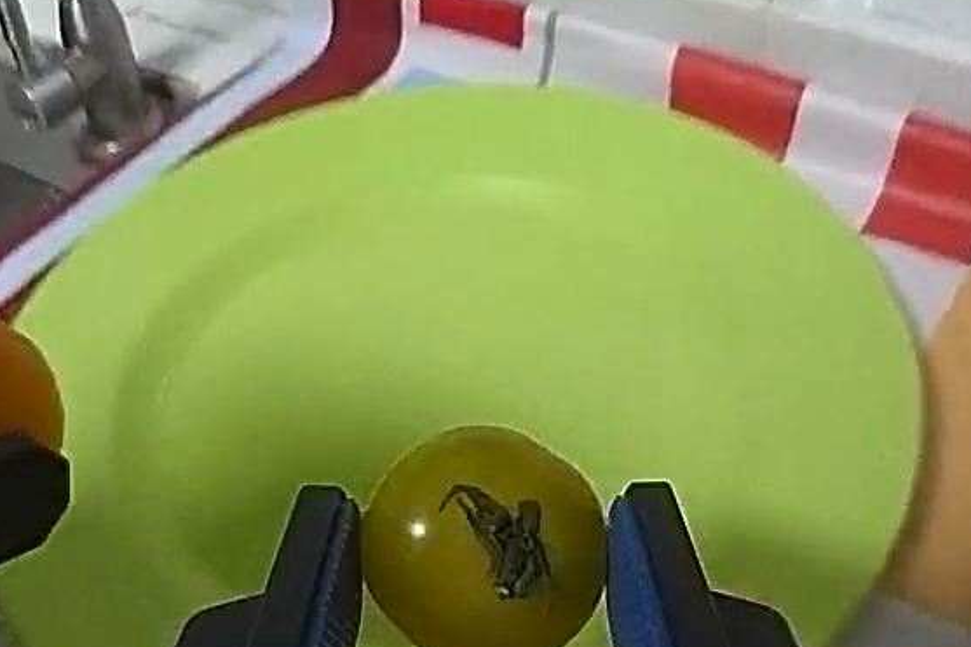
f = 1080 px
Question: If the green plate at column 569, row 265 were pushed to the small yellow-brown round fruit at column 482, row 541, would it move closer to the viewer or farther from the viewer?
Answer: Closer

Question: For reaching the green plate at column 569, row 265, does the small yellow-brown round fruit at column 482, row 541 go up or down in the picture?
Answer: Up

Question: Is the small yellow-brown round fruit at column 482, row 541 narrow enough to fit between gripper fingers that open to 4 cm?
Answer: Yes

